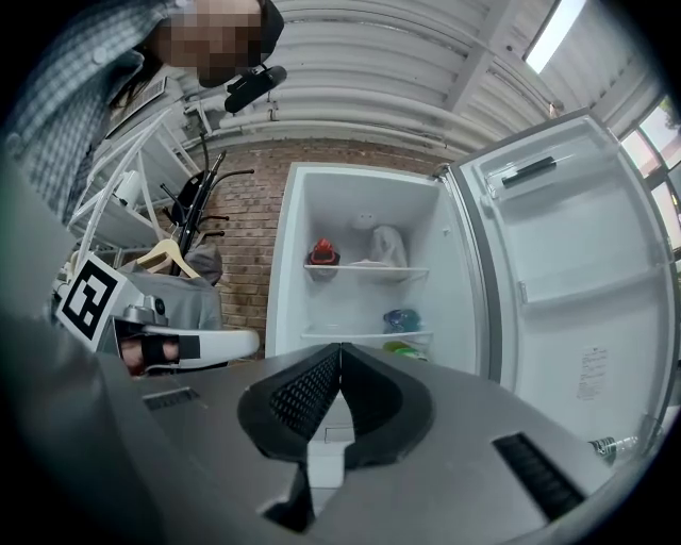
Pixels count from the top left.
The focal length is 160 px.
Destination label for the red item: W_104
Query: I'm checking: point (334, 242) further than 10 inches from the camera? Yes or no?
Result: yes
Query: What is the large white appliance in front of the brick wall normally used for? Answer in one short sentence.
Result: It is used to keep food and drinks cold.
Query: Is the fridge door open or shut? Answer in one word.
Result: Open
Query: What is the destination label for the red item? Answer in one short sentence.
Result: The destination label for the red item is W_104.
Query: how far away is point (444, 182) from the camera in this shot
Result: 16.3 inches
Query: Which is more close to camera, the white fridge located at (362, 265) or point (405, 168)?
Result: the white fridge located at (362, 265)
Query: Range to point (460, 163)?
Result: 13.2 inches
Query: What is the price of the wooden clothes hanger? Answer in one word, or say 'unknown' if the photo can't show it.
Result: Unknown
